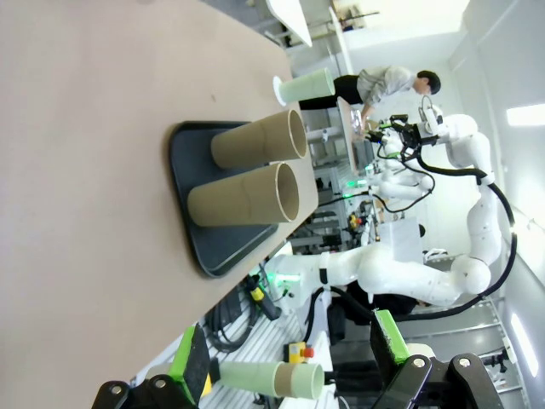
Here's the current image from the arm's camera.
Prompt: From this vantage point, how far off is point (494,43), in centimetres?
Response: Point (494,43) sits about 261.6 cm away.

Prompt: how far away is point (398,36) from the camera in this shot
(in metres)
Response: Roughly 3.277 m.

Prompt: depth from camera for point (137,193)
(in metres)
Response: I'd say 0.384 m.

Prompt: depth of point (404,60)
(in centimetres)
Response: 385.4 cm from the camera.

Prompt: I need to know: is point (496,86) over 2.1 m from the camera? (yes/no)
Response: Yes

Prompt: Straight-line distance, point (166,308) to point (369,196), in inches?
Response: That's roughly 84.3 in.

